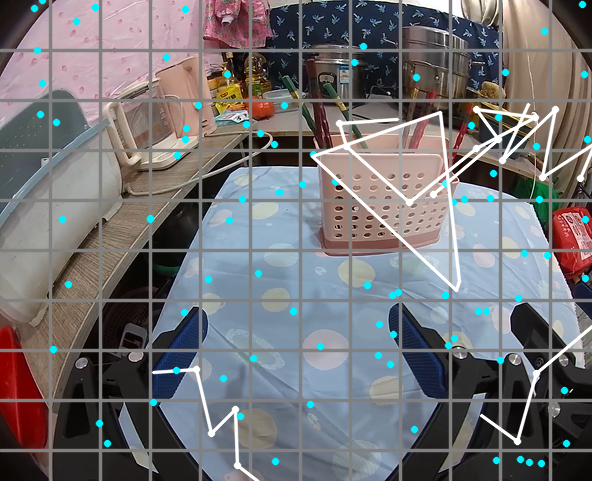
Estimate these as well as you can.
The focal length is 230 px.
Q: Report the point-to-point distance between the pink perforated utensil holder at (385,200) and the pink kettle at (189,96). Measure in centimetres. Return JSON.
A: {"result_cm": 54.6}
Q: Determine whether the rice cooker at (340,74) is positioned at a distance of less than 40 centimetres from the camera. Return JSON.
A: {"result": false}
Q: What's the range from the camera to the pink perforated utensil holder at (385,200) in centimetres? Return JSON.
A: {"result_cm": 24.2}
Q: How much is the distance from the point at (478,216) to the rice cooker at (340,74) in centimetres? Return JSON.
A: {"result_cm": 67.4}
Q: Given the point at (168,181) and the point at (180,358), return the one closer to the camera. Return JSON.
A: {"result": "point at (180,358)"}
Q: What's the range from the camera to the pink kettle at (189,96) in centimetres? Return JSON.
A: {"result_cm": 45.8}
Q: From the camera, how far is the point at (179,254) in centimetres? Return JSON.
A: {"result_cm": 56.0}
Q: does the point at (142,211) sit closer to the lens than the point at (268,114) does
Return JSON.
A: {"result": true}
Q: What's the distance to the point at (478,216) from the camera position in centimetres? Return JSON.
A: {"result_cm": 32.5}
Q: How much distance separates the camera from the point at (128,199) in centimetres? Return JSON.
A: {"result_cm": 37.3}
